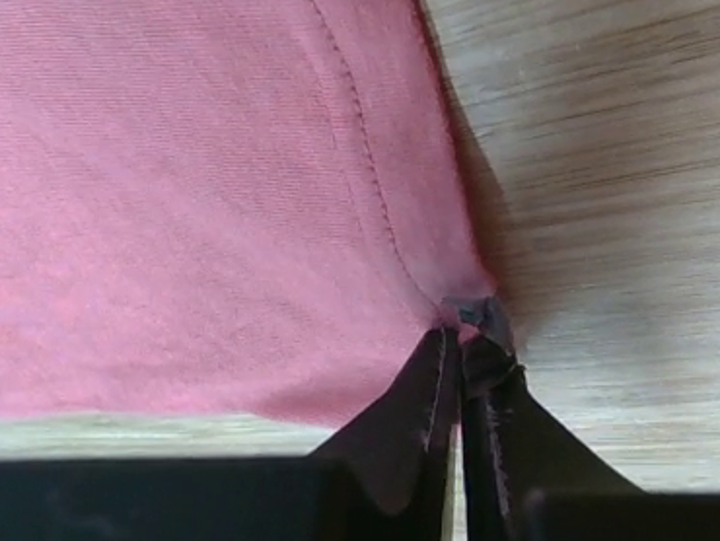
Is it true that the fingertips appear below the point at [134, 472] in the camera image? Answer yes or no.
No.
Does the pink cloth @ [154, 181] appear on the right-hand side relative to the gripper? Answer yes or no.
No.
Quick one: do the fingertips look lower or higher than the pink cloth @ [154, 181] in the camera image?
Lower.
